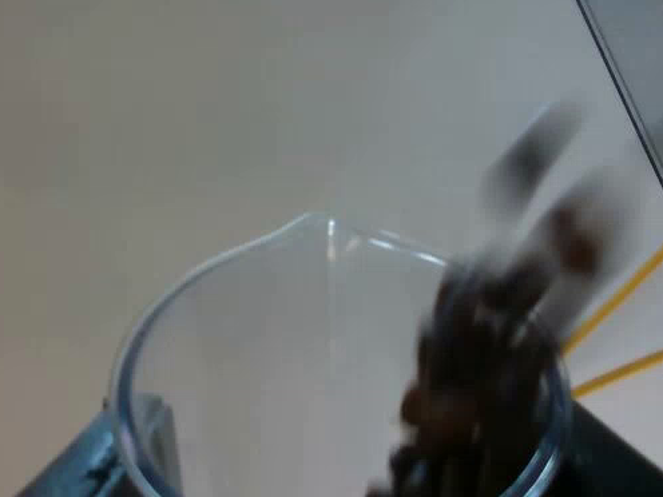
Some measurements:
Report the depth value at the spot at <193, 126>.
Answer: 64.4 cm
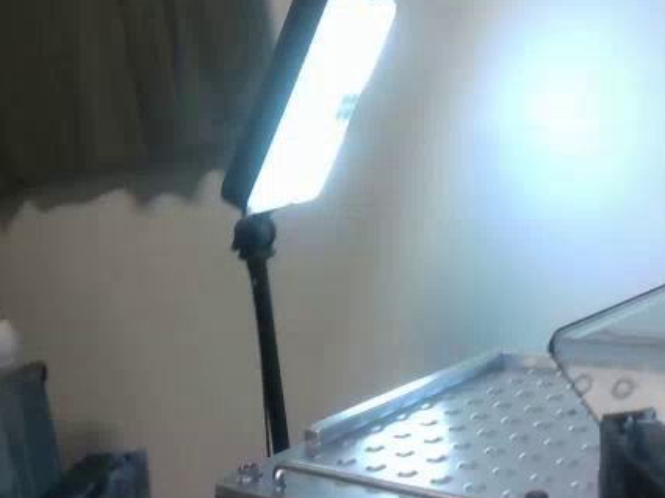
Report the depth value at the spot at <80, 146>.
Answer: 208.2 cm
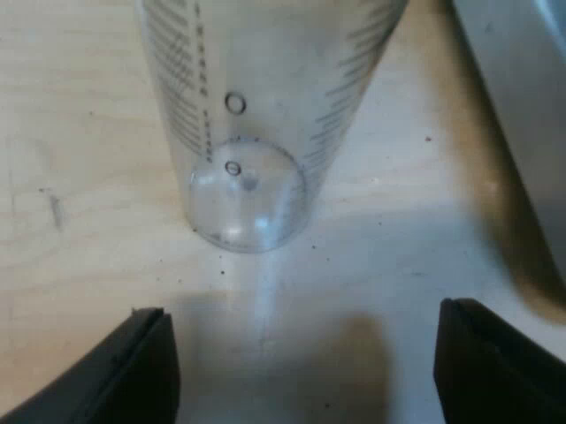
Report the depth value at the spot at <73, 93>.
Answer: 17.8 cm
